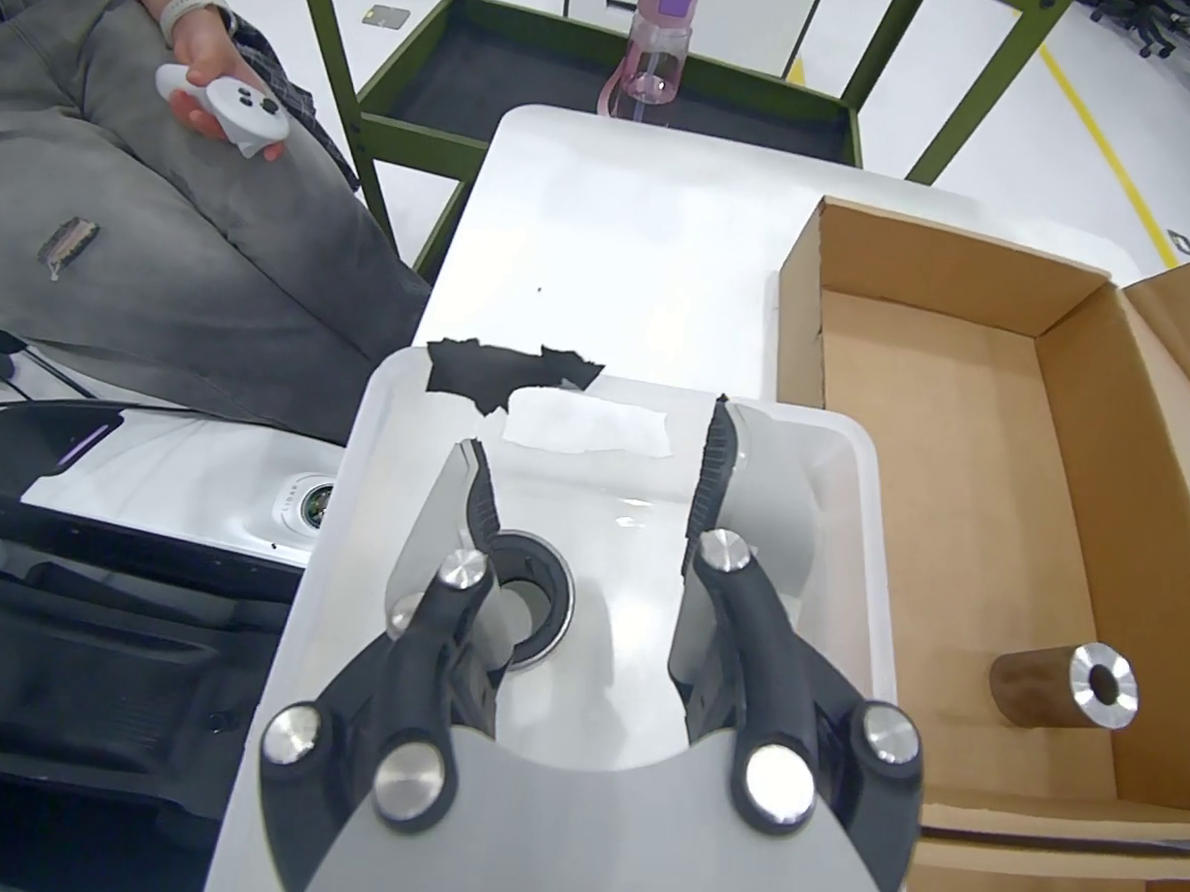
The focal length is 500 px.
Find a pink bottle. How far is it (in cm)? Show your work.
Pixel: (650, 53)
Edge pixels: (631, 30), (687, 50)
Apparent span = √((687 - 631)² + (50 - 30)²) = 59 px
Real span ≈ 7.3 cm
Distance = focal length · real span / apparent span = 500 · 7.3 / 59 = 61.9 cm
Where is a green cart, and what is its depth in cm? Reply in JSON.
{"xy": [538, 66], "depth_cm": 75.5}
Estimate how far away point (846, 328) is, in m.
0.349
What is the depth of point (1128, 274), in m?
0.419
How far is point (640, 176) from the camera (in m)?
0.400
